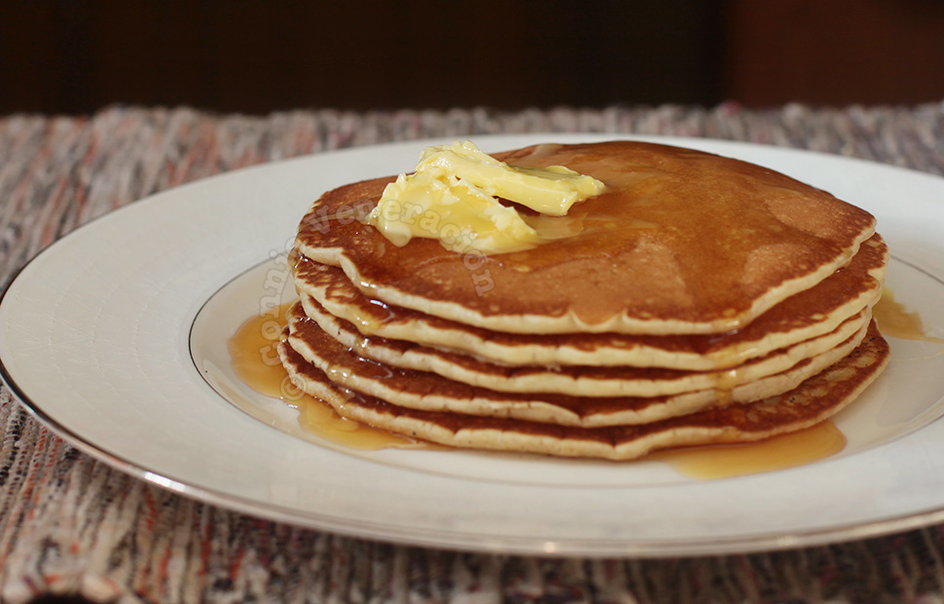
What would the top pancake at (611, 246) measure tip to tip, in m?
0.120 m.

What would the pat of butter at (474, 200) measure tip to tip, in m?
0.051 m.

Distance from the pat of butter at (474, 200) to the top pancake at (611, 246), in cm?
3.3 cm.

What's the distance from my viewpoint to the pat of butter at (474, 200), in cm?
31.7 cm.

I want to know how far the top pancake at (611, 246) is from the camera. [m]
0.304 m.

